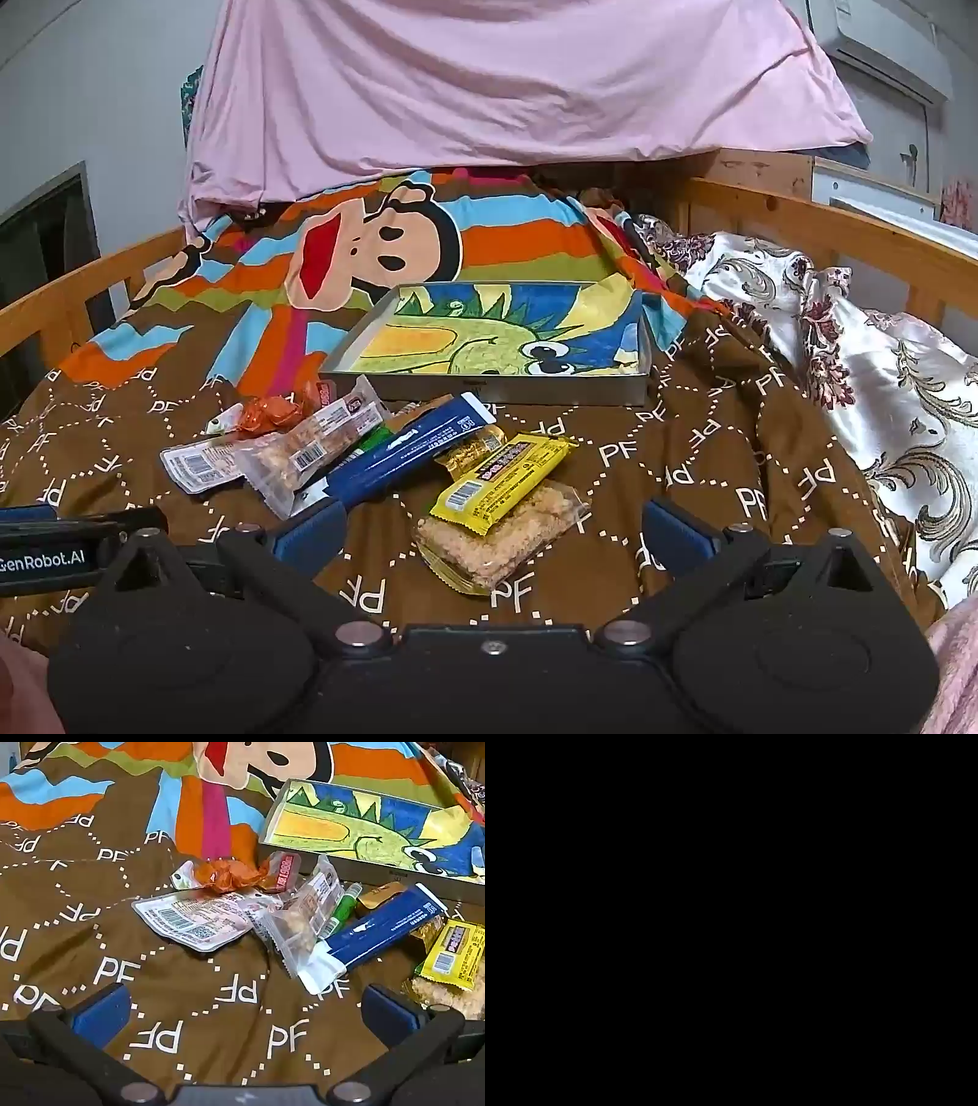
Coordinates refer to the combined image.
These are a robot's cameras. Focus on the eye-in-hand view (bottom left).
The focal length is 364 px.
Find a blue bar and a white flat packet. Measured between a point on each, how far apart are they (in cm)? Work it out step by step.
Blue bar: at (380, 928), depth: about 32.8 cm
White flat packet: at (189, 921), depth: about 33.6 cm
Difference in the image plane: about 18.0 cm
Depth difference = 33.6 - 32.8 = 0.8 cm
Distance = sqrt(difference in the image plane^2 + depth difference^2) = sqrt(18.0^2 + 0.8^2) = 18.0 cm
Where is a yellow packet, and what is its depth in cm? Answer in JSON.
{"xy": [455, 954], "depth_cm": 30.3}
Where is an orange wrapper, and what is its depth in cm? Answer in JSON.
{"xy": [229, 874], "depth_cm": 38.6}
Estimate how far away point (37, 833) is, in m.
0.355
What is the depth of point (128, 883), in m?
0.359
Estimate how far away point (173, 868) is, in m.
0.401
